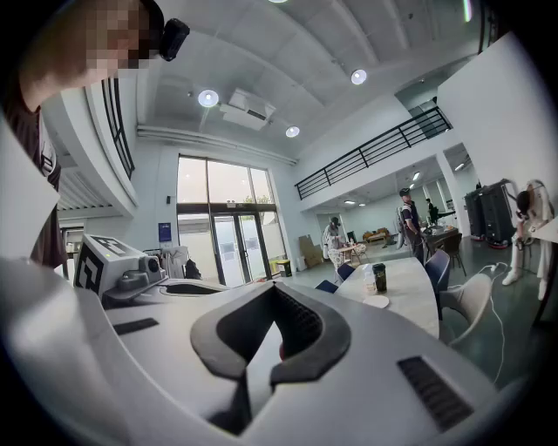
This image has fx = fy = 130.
point [256, 173] → point [377, 186] length (meters): 4.73
farther item, point [298, 207] vs point [377, 186]: point [298, 207]
point [332, 202] depth from viewpoint (meters): 5.33
camera-nearest of point [349, 105] and point [180, 229]: point [180, 229]
Distance (point [332, 202], point [298, 207]) (meters): 1.48
estimated depth of point [256, 173] (meters): 5.16
point [377, 138] camera depth (meters): 3.20
